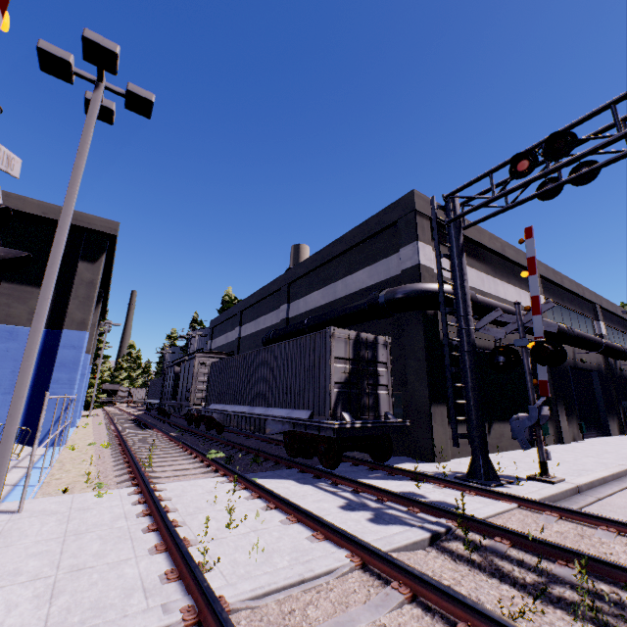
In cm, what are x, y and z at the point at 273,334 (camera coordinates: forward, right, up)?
(1984, -251, -133)

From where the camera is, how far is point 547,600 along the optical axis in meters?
3.65

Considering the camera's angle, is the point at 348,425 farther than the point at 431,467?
No

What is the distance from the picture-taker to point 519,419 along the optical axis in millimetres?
9203

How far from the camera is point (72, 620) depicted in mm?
2930

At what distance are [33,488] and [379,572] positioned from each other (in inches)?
324

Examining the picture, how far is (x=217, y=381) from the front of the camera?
57.1 feet

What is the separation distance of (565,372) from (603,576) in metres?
19.5

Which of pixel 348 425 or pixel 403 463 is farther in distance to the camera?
pixel 403 463

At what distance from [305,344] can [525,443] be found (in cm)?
700

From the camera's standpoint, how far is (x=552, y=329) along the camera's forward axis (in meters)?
9.26

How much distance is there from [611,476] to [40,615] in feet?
45.1

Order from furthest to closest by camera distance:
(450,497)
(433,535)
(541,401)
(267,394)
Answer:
(267,394)
(541,401)
(450,497)
(433,535)

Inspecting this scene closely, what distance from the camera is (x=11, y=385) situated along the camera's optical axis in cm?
1334

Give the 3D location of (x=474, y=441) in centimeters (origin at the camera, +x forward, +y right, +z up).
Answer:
(865, 445, -353)

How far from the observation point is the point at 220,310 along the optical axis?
43094 millimetres

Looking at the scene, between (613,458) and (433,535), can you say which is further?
(613,458)

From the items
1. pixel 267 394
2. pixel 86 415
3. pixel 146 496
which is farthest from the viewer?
pixel 86 415

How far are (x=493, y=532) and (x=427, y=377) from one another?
678 cm

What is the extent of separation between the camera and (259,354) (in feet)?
43.8

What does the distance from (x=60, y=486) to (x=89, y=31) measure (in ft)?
35.0

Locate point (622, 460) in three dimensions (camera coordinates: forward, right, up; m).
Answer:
(12.05, 11.88, -5.67)

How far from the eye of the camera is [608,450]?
587 inches
